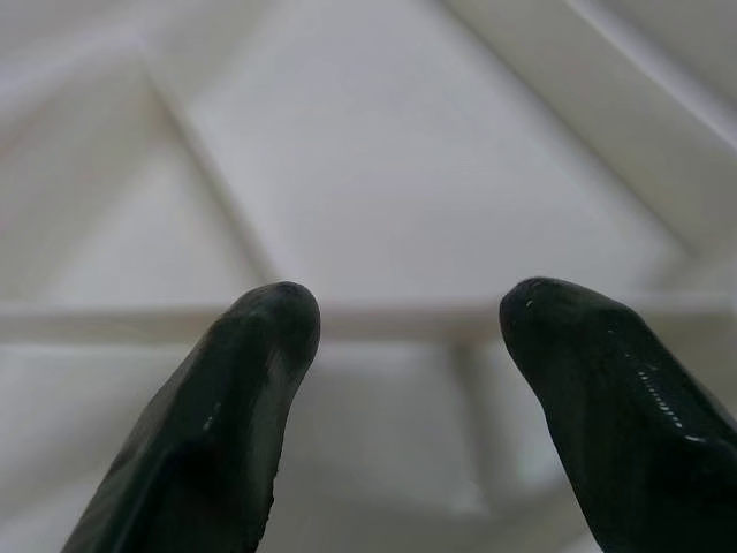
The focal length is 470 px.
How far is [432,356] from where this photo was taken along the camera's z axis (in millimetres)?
120

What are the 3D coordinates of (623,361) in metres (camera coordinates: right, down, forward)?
(0.034, 0.012, 0.063)

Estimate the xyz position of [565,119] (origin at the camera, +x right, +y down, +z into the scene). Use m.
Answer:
(0.067, -0.054, 0.162)

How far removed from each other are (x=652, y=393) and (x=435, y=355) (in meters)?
0.065

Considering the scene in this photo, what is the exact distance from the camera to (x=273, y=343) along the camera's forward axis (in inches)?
3.00

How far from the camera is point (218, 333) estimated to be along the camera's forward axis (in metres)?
0.073

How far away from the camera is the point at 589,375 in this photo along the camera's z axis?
0.224 feet

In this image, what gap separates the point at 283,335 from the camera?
8.1 centimetres

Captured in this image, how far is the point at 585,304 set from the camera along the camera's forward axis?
75 mm

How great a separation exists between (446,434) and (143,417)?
73 mm

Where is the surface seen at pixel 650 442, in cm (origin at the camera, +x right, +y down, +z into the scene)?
(3.4, 2.1, 5.8)

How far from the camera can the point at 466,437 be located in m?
0.112

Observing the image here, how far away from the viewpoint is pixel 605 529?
67 millimetres

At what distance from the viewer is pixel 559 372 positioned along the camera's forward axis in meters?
0.077

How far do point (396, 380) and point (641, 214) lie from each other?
9.2cm
